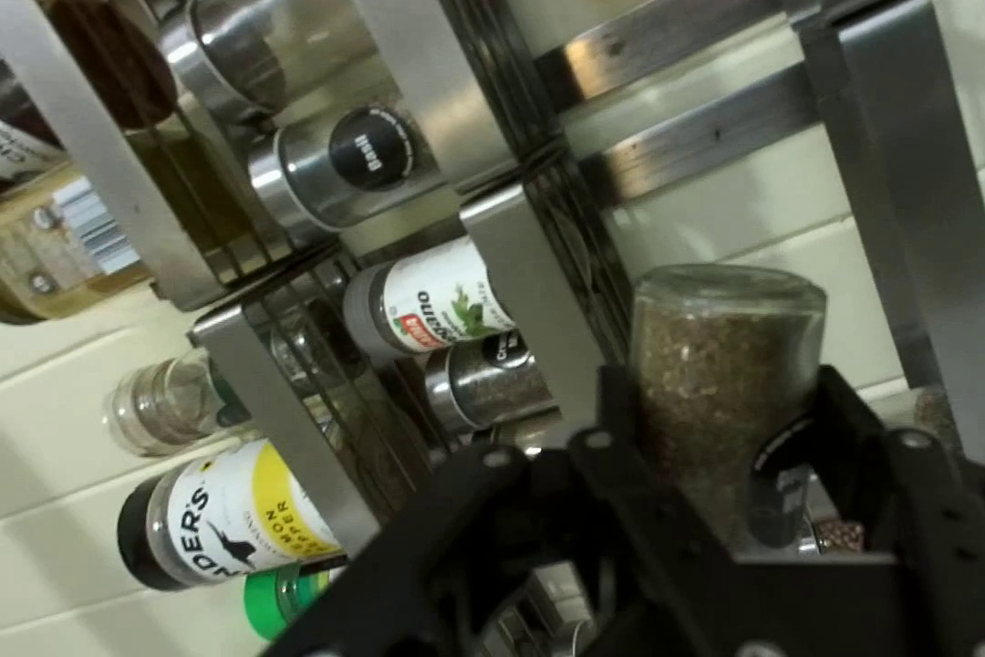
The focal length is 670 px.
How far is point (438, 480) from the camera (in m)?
0.110
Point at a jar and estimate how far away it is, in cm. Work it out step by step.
Location: (720, 365)
Endpoints: (641, 392), (803, 412)
Span in pixels = sqrt((803 - 641)^2 + (412 - 392)^2) = 163 px
Real span: about 3.4 cm
Depth = focal length * real span / span in pixels = 670 * 3.4 / 163 = 14.0 cm
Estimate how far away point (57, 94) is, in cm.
24.2
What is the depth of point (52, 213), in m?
0.268
